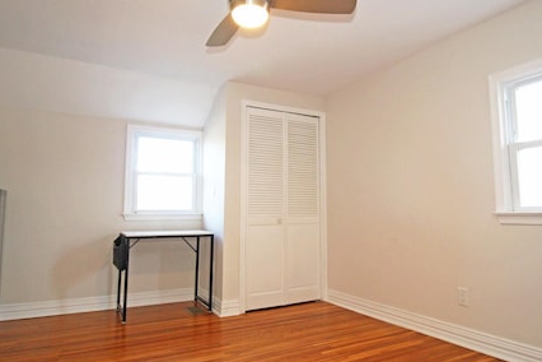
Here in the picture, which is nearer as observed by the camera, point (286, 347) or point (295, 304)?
point (286, 347)

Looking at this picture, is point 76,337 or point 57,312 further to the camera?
point 57,312

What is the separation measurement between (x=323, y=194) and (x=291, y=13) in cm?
225

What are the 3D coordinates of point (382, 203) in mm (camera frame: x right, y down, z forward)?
(1139, 228, 3571)

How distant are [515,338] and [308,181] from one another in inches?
97.7

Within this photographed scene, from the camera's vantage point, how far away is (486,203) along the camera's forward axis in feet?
8.76

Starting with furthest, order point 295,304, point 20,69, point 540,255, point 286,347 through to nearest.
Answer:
point 295,304 > point 20,69 > point 286,347 > point 540,255

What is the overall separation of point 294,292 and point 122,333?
71.7 inches

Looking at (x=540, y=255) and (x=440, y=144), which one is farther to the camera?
(x=440, y=144)

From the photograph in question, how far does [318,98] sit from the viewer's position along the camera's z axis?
440 cm

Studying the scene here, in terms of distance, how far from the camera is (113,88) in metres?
3.77

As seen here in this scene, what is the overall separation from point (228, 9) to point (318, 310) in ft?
9.99

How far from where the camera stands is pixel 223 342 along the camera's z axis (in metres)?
2.90

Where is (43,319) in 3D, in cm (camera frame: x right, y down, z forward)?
(-224, 136, 355)

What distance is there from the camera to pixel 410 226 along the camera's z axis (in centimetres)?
326

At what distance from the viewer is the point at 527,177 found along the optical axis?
2525 millimetres

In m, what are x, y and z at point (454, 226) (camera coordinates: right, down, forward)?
(1.52, 0.37, 2.88)

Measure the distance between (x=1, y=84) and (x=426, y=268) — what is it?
433 centimetres

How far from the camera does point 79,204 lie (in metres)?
3.89

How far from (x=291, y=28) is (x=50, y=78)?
2.43 meters

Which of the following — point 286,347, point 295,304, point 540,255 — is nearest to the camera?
point 540,255

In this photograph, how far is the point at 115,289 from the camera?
13.0 feet

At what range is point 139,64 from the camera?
3.52m
